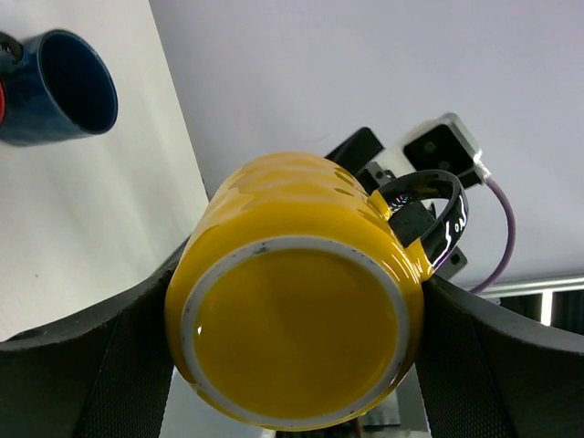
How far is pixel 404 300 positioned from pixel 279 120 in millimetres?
679

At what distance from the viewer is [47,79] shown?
0.34 meters

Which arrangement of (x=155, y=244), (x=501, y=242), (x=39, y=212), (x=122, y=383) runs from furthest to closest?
1. (x=501, y=242)
2. (x=155, y=244)
3. (x=39, y=212)
4. (x=122, y=383)

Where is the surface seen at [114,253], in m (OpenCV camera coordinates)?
(-0.228, 0.041, 0.443)

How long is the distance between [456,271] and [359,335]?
0.18 metres

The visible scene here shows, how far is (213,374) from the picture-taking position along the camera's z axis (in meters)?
0.10

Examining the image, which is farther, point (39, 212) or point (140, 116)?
point (140, 116)

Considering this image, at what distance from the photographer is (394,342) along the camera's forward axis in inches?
3.98

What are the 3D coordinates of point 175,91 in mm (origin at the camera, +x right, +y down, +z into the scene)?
(-228, -242, 667)

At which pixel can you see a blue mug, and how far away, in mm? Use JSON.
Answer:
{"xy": [64, 87], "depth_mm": 343}

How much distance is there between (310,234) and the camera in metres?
0.09

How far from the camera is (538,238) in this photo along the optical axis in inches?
29.83

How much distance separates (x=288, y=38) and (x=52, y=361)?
0.71 meters

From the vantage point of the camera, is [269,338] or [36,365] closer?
[36,365]

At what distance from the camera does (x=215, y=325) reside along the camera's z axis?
99 mm

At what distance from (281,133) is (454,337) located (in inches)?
27.11

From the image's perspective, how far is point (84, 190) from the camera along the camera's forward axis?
1.340 ft

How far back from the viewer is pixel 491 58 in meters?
0.64

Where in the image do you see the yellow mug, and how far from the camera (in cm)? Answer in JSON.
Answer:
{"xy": [297, 275], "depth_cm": 9.5}
